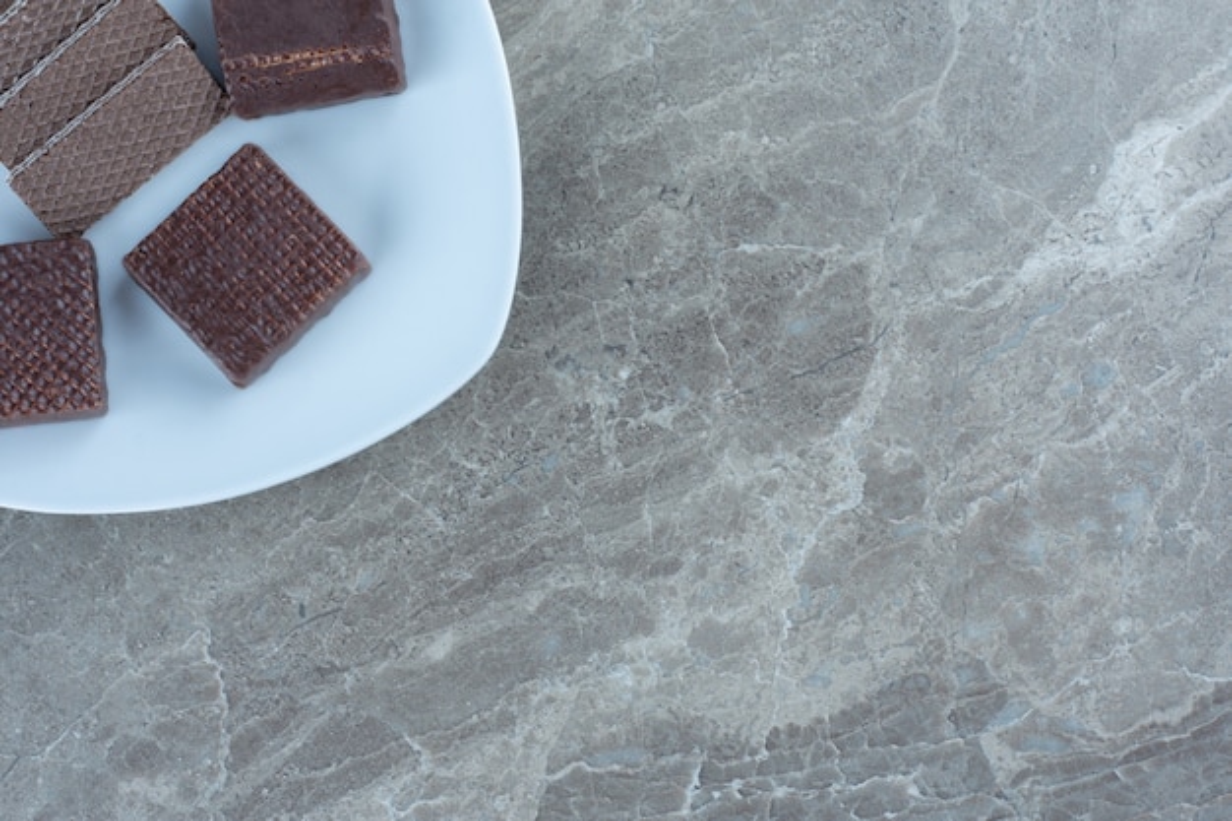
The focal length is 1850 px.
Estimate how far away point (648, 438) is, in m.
0.45
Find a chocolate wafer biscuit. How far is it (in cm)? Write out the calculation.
Pixel: (246, 264)
Endpoints: (166, 310), (329, 219)
Size in pixels = sqrt((329 - 166)^2 + (310 - 219)^2) = 187 px
True size ≈ 4.2 cm
Distance = focal length * true size / size in pixels = 1850 * 4.2 / 187 = 41.6 cm
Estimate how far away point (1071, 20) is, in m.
0.45
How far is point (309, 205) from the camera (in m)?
0.42
